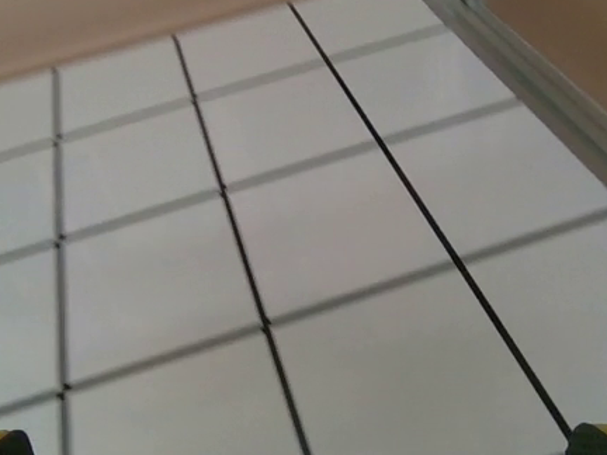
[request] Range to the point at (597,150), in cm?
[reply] 31.8
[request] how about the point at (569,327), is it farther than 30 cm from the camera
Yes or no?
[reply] No.
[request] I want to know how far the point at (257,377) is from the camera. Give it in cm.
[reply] 24.7
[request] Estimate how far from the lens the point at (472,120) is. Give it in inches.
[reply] 13.7
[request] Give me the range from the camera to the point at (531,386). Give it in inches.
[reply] 9.1
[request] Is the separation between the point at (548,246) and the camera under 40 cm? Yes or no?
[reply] Yes.
